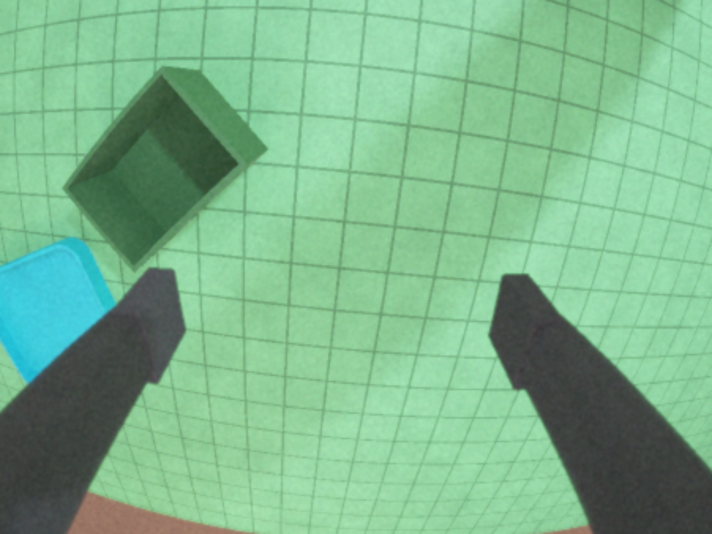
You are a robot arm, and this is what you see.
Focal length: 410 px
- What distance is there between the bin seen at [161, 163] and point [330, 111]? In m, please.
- 0.142 m
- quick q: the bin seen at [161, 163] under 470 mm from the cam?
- Yes
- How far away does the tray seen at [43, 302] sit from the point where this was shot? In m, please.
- 0.349 m
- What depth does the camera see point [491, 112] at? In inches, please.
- 11.4 in
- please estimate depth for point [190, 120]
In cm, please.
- 28.4 cm
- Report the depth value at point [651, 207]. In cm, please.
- 32.1 cm
